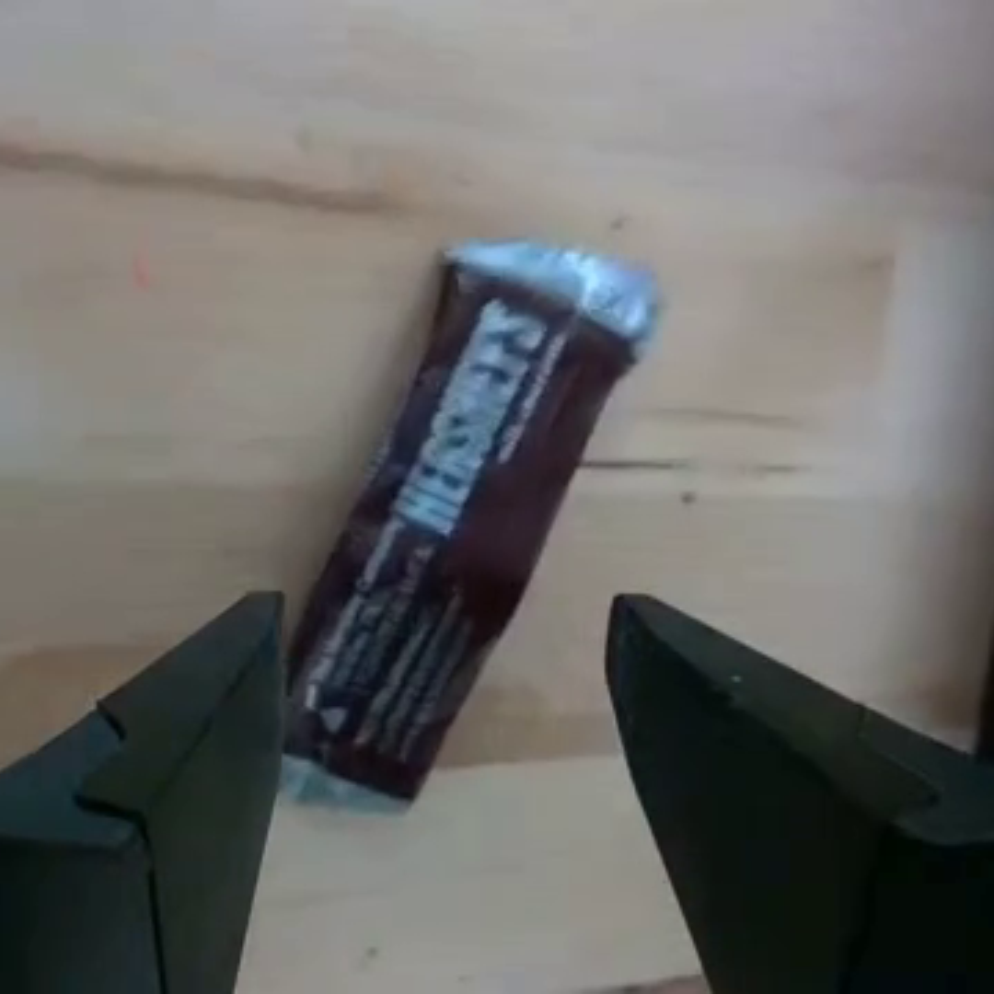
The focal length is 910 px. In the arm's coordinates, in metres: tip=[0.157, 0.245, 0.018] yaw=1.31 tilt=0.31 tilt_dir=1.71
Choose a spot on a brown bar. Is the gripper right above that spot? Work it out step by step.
Brown bar: pixel (448, 567)
Going straight down, the gripper lands at: (422, 593)
Gap right in the picture ≈ 0.004 m
Gap up in the picture ≈ 0.003 m
Picture right, in the arm's axes = (cos(yaw), sin(yaw)) = (cos(1.31), sin(1.31)) = (0.258, 0.966)
Picture up, in the arm's axes = (-sin(yaw), cos(yaw)) = (-0.966, 0.258)
Move = gap right × picture right + gap up × picture up = 0.004 × (0.258, 0.966) + 0.003 × (-0.966, 0.258) = (-0.002, 0.005) m
Goal = tip + move = (0.157, 0.245) + (-0.002, 0.005) = (0.155, 0.250) m
Distance to move = √((-0.002)² + 0.005²) = 0.005 m
Lined up (within 0.02 m)? 0.005 < 0.02, so yes
